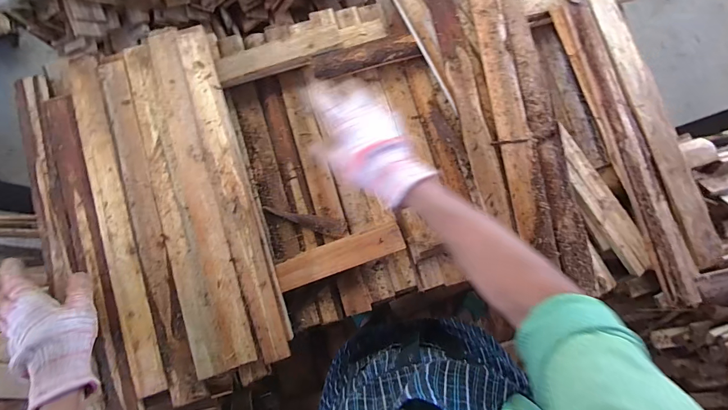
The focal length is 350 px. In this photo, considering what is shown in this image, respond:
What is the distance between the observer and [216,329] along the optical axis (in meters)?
0.47

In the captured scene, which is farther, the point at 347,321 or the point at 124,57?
the point at 347,321

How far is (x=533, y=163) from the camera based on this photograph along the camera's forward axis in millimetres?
490

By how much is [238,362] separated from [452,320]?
0.57 m

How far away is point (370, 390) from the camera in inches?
15.38

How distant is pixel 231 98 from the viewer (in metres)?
0.59

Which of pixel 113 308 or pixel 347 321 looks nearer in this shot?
pixel 113 308

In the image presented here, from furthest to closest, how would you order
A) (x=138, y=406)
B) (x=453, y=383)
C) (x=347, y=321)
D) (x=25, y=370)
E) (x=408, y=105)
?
(x=347, y=321), (x=408, y=105), (x=138, y=406), (x=25, y=370), (x=453, y=383)

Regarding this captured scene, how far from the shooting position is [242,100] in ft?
1.93

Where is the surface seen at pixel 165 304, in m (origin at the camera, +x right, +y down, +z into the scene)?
(-0.270, 0.136, 0.474)

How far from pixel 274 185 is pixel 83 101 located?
0.30 m

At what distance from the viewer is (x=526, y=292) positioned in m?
0.35

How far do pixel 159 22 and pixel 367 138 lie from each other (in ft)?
3.78

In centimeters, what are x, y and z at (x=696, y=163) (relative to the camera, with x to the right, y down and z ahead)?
(52.3, -6.6, 54.8)

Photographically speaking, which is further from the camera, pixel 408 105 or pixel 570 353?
pixel 408 105

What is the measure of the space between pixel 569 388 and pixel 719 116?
3.268 ft

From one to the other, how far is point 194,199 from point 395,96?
35.5cm

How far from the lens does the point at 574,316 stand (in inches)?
12.07

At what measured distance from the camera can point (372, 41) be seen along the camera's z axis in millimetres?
576

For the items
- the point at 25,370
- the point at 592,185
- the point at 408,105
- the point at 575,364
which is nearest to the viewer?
the point at 575,364

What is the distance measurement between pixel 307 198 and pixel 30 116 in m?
0.42

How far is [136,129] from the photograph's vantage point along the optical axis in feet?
1.67

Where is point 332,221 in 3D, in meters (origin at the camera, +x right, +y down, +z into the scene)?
(-0.050, 0.026, 0.548)
